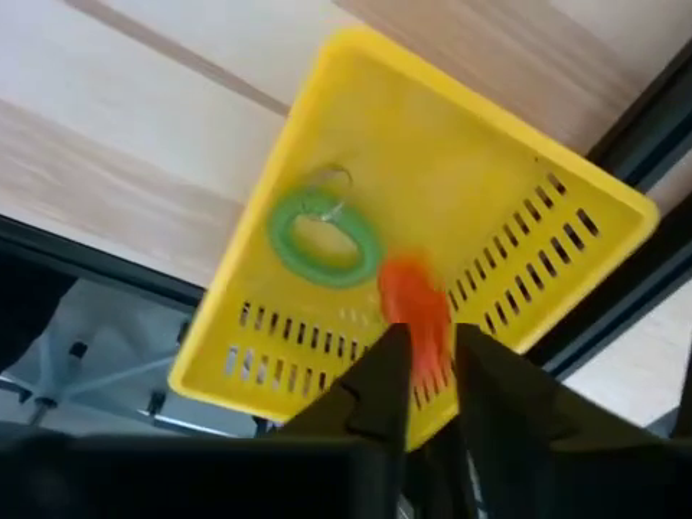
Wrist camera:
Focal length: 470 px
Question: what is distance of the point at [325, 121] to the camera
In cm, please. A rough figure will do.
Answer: 17 cm

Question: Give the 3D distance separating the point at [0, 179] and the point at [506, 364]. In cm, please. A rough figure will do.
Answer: 20 cm

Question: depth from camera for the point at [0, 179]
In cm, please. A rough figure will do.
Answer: 19 cm

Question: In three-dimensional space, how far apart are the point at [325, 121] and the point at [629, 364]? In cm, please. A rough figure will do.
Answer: 22 cm

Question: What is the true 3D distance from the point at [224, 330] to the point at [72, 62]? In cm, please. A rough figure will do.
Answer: 11 cm

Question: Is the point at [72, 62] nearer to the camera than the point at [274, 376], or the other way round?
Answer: The point at [72, 62]

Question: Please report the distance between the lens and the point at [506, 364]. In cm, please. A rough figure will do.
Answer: 8 cm

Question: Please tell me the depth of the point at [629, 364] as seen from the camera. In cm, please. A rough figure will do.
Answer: 25 cm

